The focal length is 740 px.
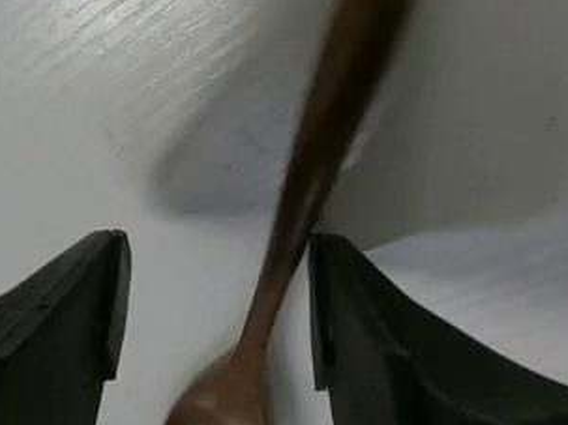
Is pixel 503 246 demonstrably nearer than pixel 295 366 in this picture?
Yes

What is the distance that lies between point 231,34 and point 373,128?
0.030 meters

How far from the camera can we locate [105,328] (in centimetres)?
13.7

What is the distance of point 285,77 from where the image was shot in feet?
0.427

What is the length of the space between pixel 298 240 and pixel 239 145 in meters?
0.024

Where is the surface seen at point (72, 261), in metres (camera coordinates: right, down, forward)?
(-0.036, 0.008, 0.124)

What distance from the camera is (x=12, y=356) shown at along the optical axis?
85 millimetres

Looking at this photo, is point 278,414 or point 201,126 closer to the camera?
point 201,126

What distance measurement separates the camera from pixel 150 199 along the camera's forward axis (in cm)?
15.7

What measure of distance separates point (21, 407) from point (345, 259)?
5.9 cm

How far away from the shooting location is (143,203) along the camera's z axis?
0.519 ft

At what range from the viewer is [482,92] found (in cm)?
12.3

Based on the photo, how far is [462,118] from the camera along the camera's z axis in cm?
12.7

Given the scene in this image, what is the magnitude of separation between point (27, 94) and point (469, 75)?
8.7cm

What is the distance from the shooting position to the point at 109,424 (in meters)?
0.218

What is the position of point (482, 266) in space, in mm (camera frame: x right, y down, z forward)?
(38, 10, 146)

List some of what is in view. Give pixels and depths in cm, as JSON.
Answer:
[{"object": "small brown wooden spoon", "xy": [332, 105], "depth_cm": 12.9}]
